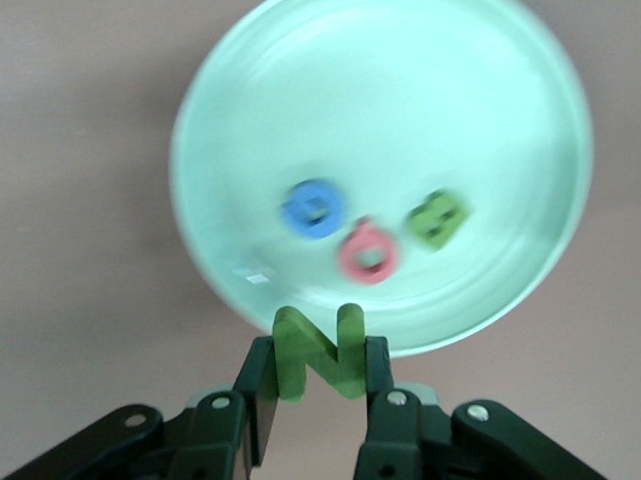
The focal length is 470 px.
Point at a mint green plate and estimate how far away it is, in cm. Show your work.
Position in the image: (398, 83)
Opposite edges: (179, 115), (585, 194)
Size in the image = sqrt((585 - 179)^2 + (194 - 115)^2) = 414 px
Physical size ≈ 19.6 cm
Distance from the camera = focal length * physical size / size in the image = 470 * 19.6 / 414 = 22.3 cm
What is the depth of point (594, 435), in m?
0.320
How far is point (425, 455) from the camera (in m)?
0.105
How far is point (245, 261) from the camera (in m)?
0.251
